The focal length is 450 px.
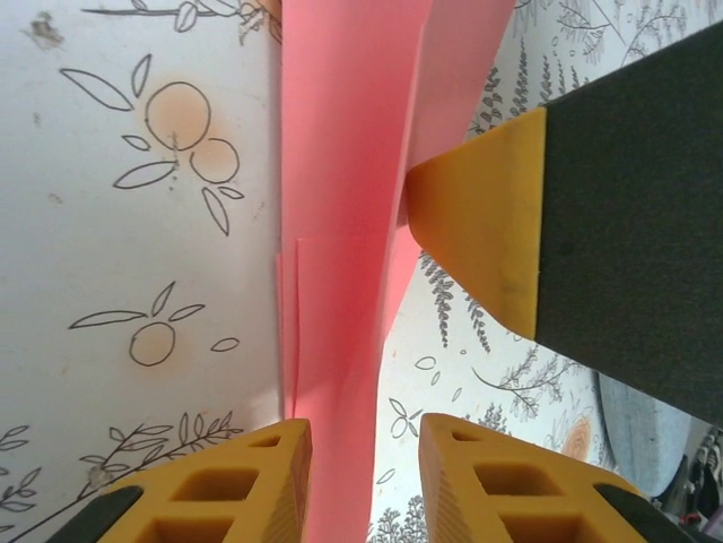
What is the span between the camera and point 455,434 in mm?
81

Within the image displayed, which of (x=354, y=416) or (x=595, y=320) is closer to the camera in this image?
(x=595, y=320)

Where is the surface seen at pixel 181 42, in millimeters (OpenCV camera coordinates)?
(-32, -41, 80)

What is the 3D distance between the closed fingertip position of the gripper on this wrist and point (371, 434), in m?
0.026

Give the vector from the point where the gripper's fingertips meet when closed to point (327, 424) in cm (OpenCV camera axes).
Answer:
(-0.9, 0.3, 1.7)

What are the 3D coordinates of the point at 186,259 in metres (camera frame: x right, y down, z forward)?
(-0.033, -0.002, 0.085)

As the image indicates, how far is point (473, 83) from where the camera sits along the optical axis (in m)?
0.135

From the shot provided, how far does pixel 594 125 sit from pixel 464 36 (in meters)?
0.086

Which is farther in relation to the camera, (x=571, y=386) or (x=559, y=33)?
(x=571, y=386)

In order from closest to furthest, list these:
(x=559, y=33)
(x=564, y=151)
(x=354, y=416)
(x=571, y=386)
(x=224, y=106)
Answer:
(x=564, y=151) < (x=224, y=106) < (x=354, y=416) < (x=559, y=33) < (x=571, y=386)

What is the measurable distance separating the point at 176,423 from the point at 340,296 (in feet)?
0.146

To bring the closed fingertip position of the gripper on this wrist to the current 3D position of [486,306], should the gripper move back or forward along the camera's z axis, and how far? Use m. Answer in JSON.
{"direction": "back", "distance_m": 0.017}

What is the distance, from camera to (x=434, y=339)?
141 millimetres

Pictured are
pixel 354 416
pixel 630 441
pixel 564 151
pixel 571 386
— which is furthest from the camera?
pixel 630 441

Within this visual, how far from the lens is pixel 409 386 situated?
135 millimetres

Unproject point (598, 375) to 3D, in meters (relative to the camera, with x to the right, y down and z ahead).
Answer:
(0.136, 0.058, 0.249)

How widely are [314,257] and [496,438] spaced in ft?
0.176

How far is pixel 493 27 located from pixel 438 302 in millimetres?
89

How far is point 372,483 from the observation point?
0.121 metres

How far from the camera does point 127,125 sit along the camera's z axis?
7.5 cm

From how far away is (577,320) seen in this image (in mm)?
66

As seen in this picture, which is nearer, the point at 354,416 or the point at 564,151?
the point at 564,151

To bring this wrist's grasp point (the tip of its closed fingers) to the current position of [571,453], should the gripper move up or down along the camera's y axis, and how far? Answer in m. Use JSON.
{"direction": "down", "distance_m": 0.062}

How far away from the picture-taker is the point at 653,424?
234 mm

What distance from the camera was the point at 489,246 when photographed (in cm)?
7.3

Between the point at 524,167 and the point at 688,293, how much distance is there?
2.6 centimetres

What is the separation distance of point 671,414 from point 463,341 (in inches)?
6.63
